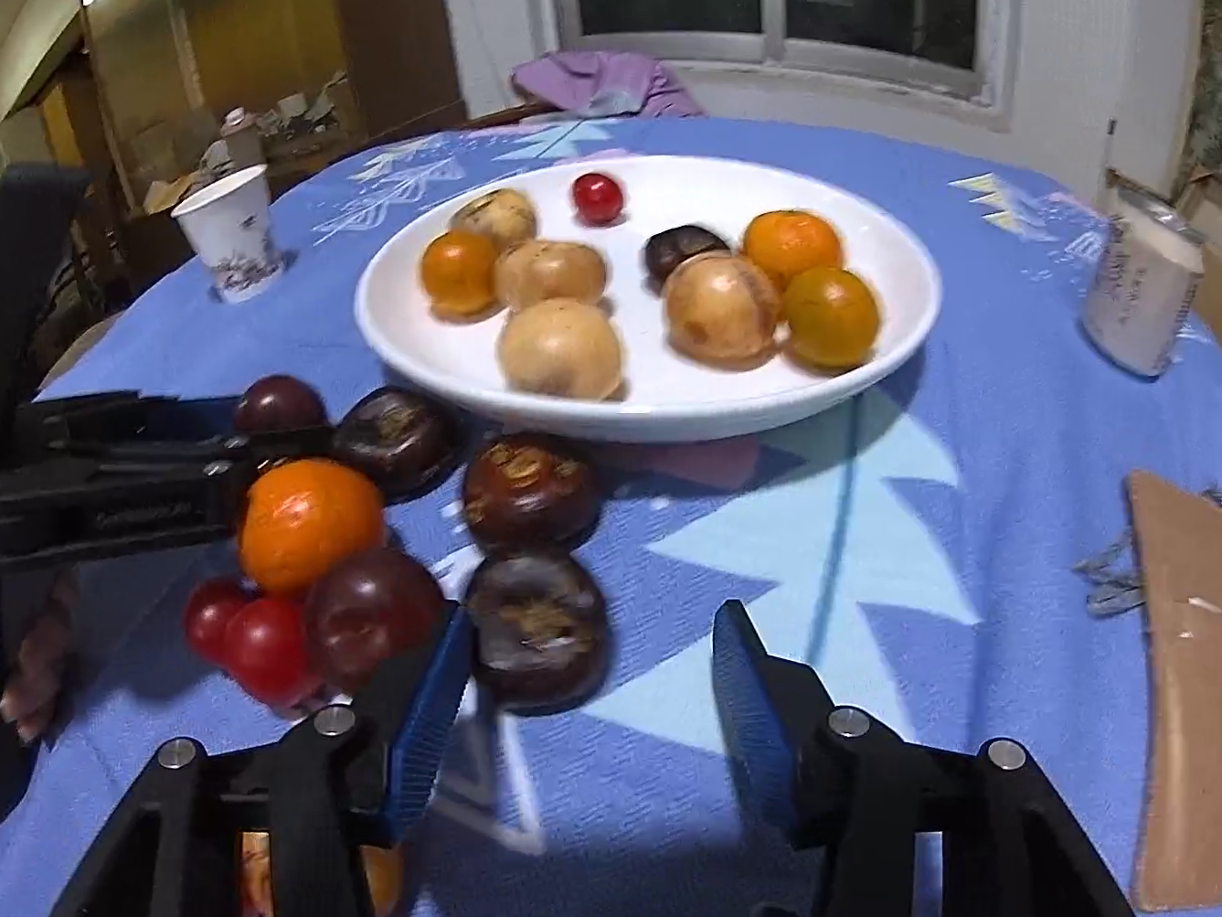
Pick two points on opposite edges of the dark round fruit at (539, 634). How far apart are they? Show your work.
Actual size ≈ 4.0 cm
Endpoints: (529, 551), (549, 711)
Size in the image = sqrt((549 - 529)^2 + (711 - 551)^2) = 161 px
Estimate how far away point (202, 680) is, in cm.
14.1
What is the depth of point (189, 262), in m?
0.402
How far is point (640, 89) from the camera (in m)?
0.895
